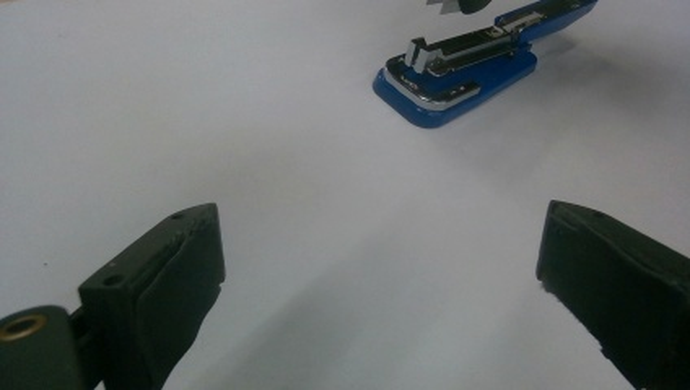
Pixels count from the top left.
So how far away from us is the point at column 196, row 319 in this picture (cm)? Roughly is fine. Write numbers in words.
eight centimetres
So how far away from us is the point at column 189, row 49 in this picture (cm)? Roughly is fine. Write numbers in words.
twenty-four centimetres
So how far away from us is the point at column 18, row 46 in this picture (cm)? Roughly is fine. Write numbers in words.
twenty-two centimetres
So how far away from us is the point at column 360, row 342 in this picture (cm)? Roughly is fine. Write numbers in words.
fourteen centimetres
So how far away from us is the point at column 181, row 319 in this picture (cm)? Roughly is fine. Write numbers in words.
seven centimetres
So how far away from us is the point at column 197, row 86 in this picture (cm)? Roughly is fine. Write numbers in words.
twenty-two centimetres
